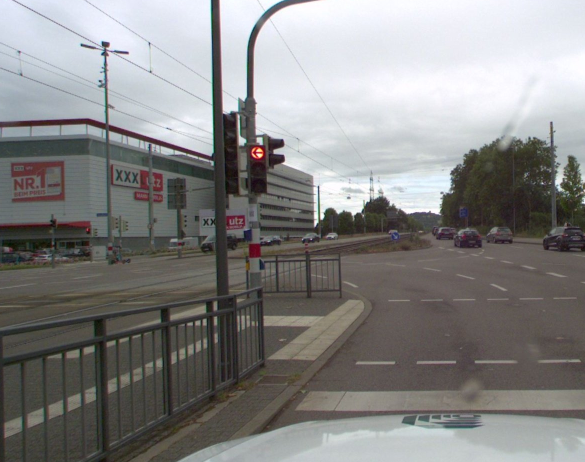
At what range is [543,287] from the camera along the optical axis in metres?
11.2

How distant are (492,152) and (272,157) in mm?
67576

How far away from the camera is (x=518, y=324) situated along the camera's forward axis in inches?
280

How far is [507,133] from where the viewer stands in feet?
218

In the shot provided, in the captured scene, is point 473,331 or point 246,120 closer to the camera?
point 473,331

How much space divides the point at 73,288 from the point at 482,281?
41.9 ft

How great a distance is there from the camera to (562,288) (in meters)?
10.9

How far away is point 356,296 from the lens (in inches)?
446

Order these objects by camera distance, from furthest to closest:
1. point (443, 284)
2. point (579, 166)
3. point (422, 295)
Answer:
point (579, 166) → point (443, 284) → point (422, 295)

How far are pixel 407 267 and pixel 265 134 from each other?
40.1 feet

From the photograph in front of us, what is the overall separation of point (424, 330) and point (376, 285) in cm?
628

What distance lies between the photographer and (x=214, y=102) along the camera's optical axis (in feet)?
18.0

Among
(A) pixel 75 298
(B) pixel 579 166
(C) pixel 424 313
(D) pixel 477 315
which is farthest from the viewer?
(B) pixel 579 166

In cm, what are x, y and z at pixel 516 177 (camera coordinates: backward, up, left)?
(-5720, 683, -2839)

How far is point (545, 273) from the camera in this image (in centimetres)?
1468

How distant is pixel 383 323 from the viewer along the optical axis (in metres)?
8.08

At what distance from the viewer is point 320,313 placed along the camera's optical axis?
9.24 m

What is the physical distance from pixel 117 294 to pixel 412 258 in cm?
1472

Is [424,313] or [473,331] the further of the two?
[424,313]

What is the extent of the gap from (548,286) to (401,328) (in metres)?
6.13

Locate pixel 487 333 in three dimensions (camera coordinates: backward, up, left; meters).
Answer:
(-6.79, -1.54, -2.89)

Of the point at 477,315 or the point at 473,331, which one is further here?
the point at 477,315

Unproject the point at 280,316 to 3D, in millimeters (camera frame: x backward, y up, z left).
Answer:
(-9181, -1519, 127)
